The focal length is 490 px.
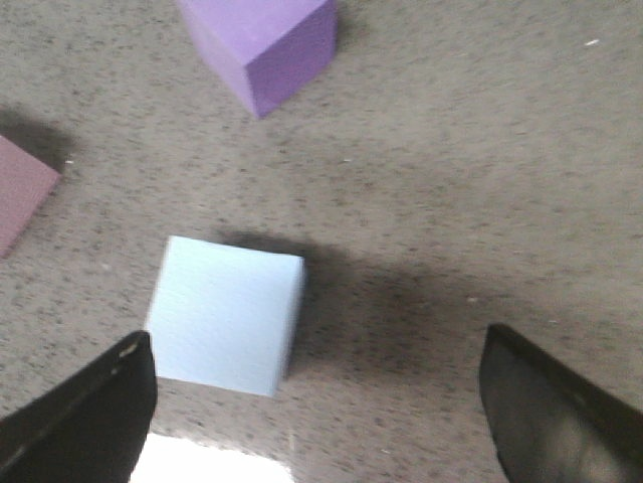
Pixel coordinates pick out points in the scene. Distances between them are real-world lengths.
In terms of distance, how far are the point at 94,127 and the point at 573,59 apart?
292mm

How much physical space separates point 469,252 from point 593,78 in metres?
0.135

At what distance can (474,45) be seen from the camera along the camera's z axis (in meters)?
0.308

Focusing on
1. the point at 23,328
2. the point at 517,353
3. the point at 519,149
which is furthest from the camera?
the point at 519,149

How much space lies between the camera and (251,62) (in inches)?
9.47

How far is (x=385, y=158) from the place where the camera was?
0.957 ft

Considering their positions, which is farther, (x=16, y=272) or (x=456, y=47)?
(x=456, y=47)

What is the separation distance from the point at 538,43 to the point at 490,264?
0.470 ft

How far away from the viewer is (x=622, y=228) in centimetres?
28.3

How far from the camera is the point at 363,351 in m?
0.267

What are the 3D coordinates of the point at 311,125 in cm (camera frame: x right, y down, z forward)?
(-0.4, -6.2, 29.6)

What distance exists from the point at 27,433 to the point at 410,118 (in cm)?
26.3

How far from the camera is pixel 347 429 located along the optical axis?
0.258 metres

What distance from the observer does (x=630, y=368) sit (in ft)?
0.876

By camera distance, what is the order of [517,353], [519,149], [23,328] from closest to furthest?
[517,353], [23,328], [519,149]

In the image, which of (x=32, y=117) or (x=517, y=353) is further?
(x=32, y=117)

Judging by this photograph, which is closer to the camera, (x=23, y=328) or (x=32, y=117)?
(x=23, y=328)

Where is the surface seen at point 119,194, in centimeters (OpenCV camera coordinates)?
(-11.4, -2.0, 28.5)

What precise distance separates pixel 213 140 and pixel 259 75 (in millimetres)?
56

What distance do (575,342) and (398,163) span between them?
137 millimetres

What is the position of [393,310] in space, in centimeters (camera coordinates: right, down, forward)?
(4.1, 4.4, 27.2)

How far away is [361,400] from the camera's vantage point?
26.1 centimetres

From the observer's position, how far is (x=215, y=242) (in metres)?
0.280
